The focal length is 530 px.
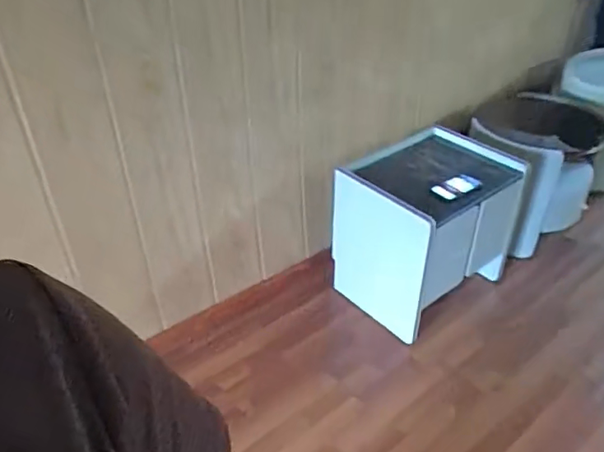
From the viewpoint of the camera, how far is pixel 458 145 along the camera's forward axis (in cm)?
174.0

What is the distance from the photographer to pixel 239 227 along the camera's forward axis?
1.70 metres

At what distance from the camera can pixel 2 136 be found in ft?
3.48

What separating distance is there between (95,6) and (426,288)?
1179 millimetres

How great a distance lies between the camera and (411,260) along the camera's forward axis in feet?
5.36

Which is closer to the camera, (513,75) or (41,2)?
(41,2)

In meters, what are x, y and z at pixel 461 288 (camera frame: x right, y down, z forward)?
(0.529, 0.209, 1.778)

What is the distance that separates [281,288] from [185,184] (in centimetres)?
62.5

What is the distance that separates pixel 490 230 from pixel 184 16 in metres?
1.15

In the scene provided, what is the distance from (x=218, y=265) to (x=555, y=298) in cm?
117.7

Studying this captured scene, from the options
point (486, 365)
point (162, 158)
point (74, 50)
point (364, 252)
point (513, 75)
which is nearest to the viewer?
point (74, 50)

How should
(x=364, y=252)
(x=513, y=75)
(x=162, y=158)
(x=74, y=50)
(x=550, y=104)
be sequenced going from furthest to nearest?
(x=513, y=75) → (x=550, y=104) → (x=364, y=252) → (x=162, y=158) → (x=74, y=50)

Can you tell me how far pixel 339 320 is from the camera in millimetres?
1815

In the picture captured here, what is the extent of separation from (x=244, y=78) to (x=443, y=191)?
25.60 inches

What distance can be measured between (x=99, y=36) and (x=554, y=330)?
5.251 feet

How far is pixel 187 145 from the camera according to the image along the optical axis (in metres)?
1.41

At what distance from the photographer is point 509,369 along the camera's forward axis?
156.7cm

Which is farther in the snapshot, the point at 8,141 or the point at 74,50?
the point at 74,50

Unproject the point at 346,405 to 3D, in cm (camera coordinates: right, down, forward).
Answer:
(12.7, 52.0, 154.6)

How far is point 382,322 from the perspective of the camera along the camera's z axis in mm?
1827

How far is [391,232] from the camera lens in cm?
161.7

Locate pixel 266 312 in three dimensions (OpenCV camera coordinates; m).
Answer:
(-0.124, 0.301, 1.855)
